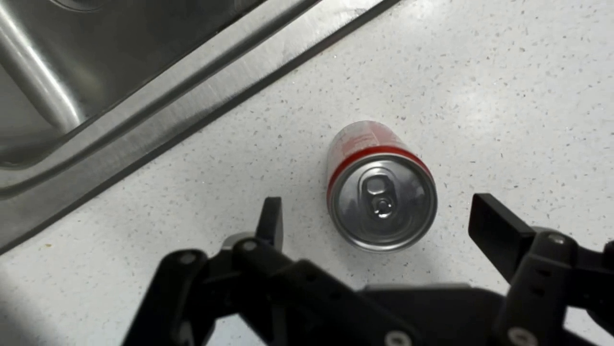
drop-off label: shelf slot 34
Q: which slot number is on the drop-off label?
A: slot 34
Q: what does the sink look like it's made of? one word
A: Metal
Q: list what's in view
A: can, countertop, sink, gripper fingers
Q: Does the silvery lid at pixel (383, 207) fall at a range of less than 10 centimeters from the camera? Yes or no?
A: No.
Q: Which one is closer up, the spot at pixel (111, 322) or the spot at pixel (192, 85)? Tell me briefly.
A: The spot at pixel (192, 85).
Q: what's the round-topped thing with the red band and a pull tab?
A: It's a drink can standing upright.
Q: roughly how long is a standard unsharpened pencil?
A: about 19 cm
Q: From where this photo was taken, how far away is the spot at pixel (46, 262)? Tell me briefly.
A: About 32.2 centimeters.
